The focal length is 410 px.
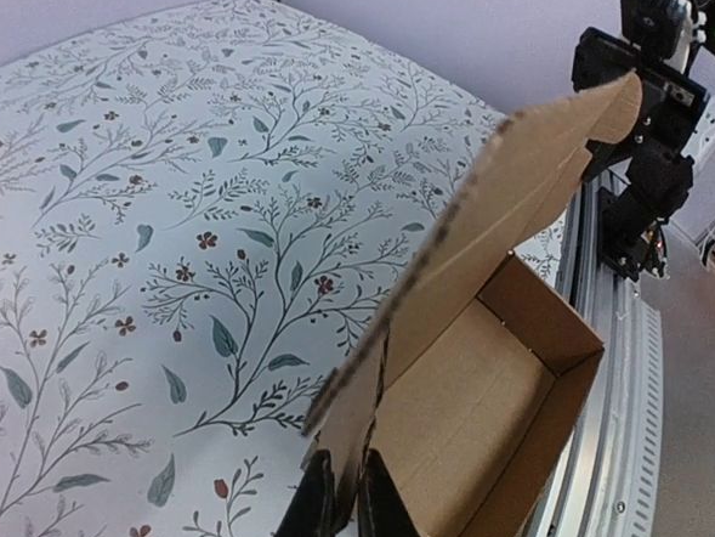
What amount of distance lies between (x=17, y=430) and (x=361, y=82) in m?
0.560

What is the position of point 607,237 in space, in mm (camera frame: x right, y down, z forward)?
(333, -39, 483)

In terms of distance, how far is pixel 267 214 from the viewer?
33.7 cm

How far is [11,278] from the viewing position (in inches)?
8.81

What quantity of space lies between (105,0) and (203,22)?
0.545 feet

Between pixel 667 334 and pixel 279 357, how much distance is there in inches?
18.15

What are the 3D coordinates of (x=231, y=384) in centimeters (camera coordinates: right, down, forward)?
(-7.8, 7.2, 24.1)

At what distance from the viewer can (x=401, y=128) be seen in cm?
49.3

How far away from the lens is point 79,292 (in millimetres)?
240

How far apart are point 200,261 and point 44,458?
0.574 feet

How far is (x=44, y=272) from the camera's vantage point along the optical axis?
0.777 feet

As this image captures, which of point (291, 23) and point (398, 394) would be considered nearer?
point (398, 394)

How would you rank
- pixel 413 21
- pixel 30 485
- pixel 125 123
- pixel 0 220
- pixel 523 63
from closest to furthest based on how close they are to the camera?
pixel 30 485
pixel 0 220
pixel 125 123
pixel 523 63
pixel 413 21

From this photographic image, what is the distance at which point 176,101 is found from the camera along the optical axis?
40.0cm

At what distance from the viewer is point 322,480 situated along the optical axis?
77 millimetres

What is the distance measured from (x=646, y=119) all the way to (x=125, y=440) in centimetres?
37.1

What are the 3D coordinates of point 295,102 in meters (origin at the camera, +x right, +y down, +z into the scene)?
(-0.073, -0.197, 0.461)

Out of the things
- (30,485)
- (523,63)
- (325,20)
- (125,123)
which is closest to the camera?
(30,485)

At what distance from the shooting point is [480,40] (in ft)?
2.078

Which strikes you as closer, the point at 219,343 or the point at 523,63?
the point at 219,343

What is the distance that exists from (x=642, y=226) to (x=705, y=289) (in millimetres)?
236

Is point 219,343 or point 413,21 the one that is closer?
point 219,343

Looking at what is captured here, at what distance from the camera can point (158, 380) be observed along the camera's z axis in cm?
22.6
